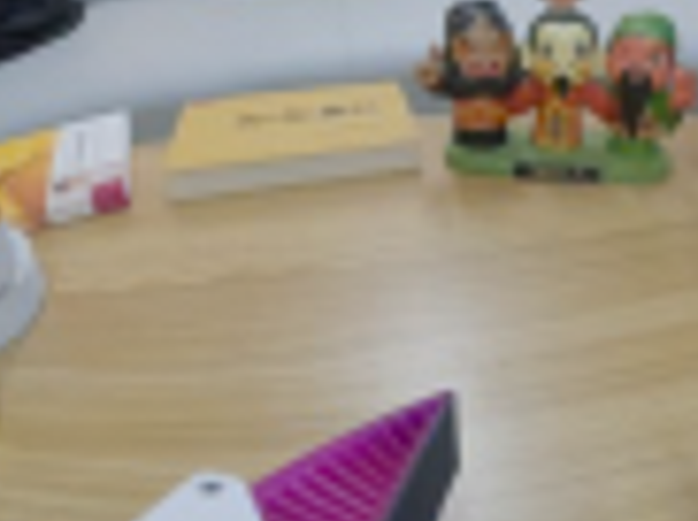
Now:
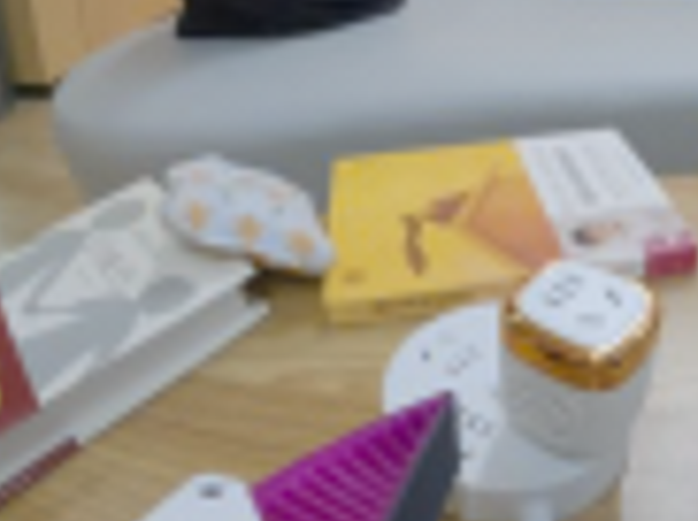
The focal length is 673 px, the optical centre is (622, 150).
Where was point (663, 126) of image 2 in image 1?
hidden
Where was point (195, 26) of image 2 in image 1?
out of view
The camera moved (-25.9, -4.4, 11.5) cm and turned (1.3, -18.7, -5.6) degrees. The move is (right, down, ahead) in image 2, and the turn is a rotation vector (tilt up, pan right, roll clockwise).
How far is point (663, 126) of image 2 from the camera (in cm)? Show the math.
In image 1: hidden, so can't triangulate
Depth ≈ 79.0 cm
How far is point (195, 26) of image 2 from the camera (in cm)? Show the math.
In image 1: out of view, so can't triangulate
Depth ≈ 85.0 cm
